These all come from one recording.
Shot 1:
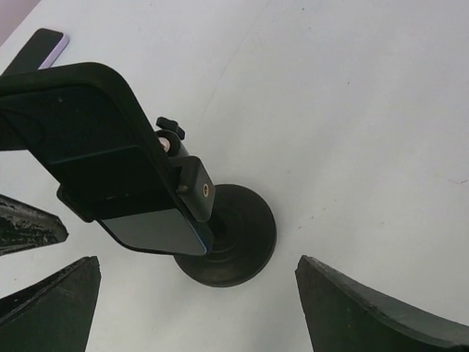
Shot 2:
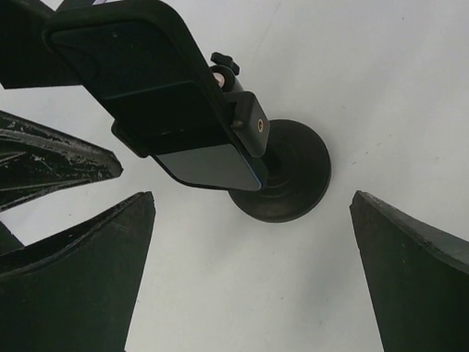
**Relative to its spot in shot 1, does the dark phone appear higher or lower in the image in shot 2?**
higher

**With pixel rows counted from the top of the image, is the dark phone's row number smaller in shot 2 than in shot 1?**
yes

